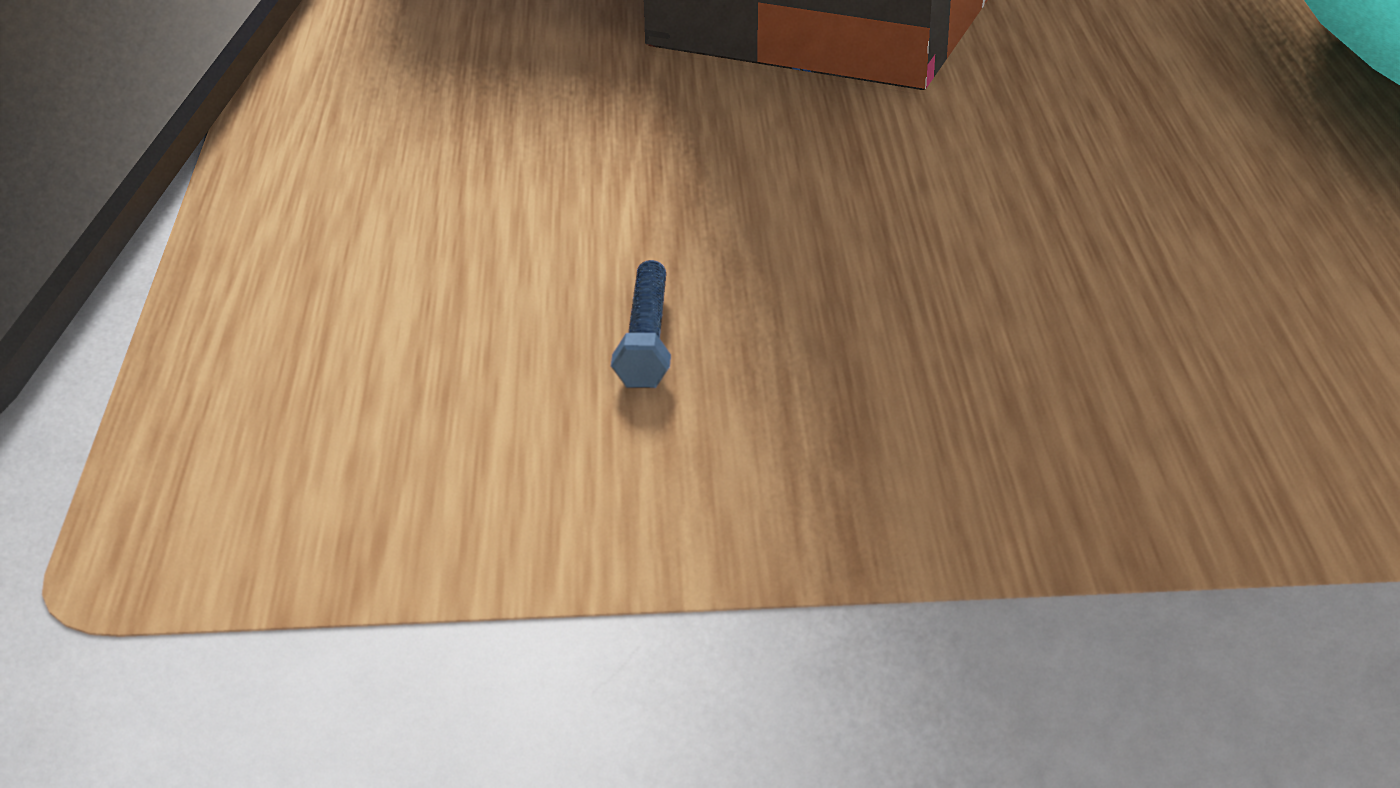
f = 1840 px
Q1. What's the depth of the bolt located at (643, 338) in this frame (cm)? Answer in JSON.
A1. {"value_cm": 27.7}

Q2. Tell me the distance from the viewpoint to the point at (303, 621). In cm, please. Answer in JSON.
A2. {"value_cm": 23.8}

Q3. Is the point at (1360, 699) more in the foreground than the point at (1385, 28)? Answer in JSON.
A3. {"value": true}

Q4. depth from camera for the point at (197, 65)
In cm, please. Answer in JSON.
A4. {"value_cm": 35.3}

